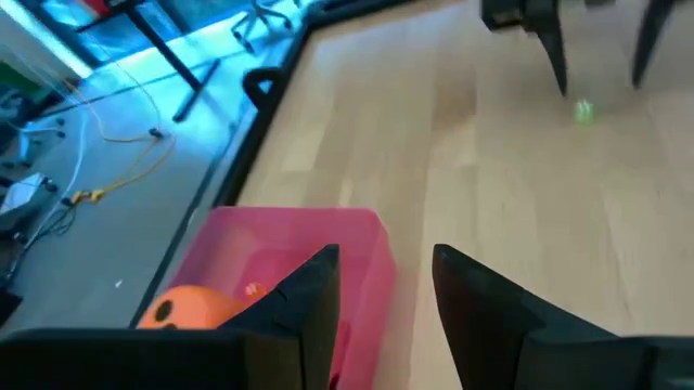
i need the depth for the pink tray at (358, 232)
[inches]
roughly 12.0 inches
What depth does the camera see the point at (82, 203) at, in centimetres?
roughly 244.2 centimetres
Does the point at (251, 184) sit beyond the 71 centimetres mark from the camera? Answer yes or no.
no
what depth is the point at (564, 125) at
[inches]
roughly 13.2 inches
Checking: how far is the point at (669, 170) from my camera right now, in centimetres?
roughly 27.3 centimetres
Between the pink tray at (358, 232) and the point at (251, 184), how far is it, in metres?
roughly 0.215 metres
